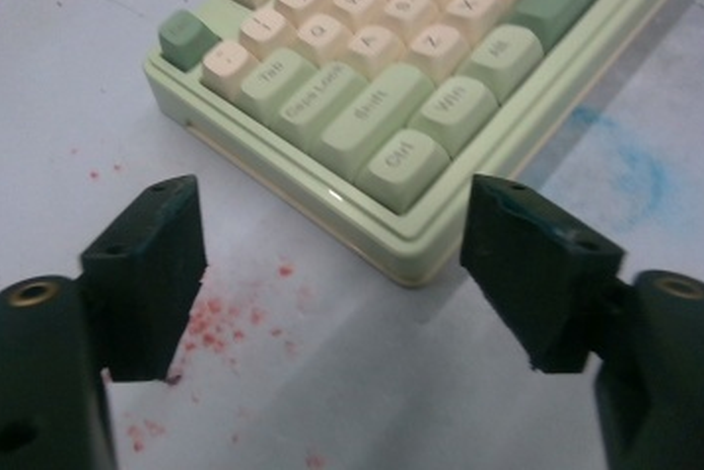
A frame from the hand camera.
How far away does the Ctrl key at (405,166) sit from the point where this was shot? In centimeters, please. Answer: 11.7 centimeters
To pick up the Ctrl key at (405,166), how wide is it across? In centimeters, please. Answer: 2.2 centimeters
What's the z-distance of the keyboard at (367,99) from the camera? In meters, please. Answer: 0.130 meters
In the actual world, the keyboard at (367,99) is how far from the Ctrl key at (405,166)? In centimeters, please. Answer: 2.8 centimeters
